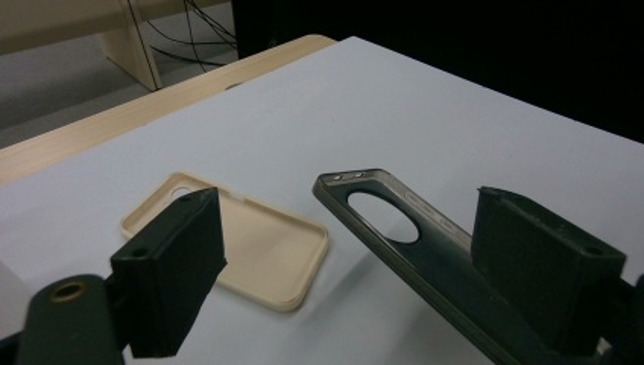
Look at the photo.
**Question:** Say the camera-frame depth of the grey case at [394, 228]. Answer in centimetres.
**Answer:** Roughly 30 centimetres.

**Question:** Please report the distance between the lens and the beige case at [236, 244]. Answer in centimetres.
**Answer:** Roughly 28 centimetres.

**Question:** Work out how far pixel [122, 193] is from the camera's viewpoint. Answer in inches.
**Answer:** Roughly 12 inches.

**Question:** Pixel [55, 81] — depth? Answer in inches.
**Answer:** Roughly 66 inches.

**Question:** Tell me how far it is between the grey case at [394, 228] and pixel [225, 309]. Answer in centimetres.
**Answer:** Roughly 16 centimetres.

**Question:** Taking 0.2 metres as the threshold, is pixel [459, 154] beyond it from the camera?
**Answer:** Yes.

